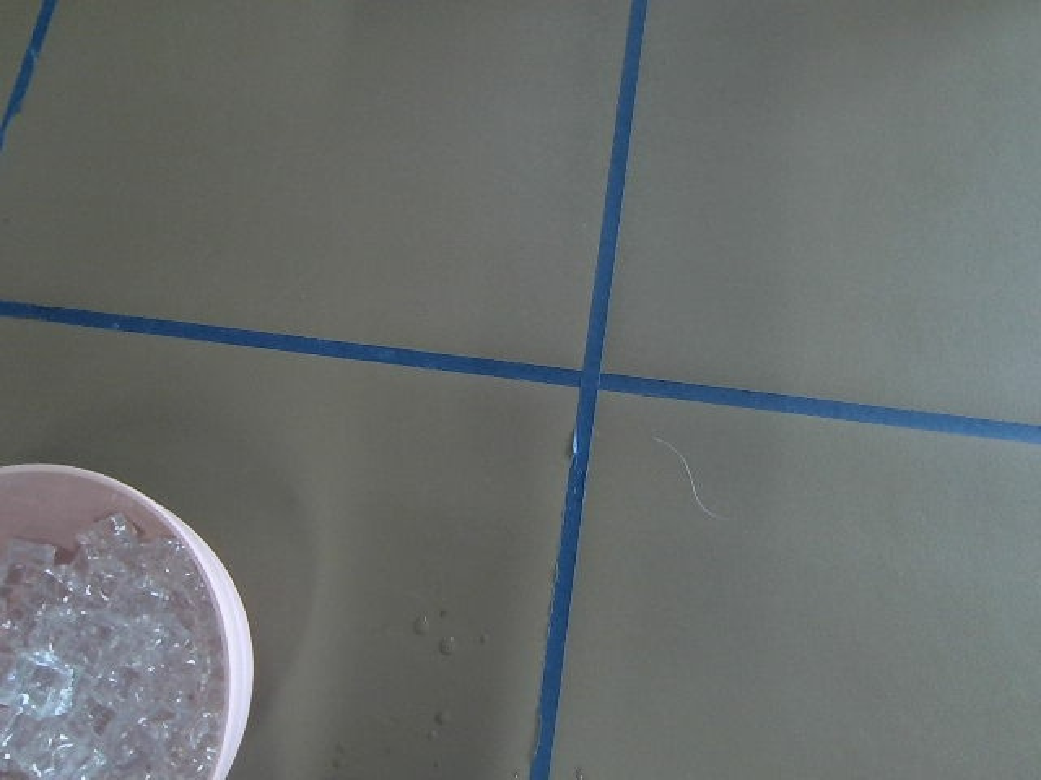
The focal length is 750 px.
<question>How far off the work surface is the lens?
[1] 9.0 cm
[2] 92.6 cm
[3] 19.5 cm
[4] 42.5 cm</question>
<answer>[4] 42.5 cm</answer>
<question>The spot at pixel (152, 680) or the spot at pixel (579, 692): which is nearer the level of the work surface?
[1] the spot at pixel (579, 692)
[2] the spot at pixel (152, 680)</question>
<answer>[1] the spot at pixel (579, 692)</answer>
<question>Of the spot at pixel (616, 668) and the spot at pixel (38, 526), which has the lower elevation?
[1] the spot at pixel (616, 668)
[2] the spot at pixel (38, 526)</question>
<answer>[1] the spot at pixel (616, 668)</answer>
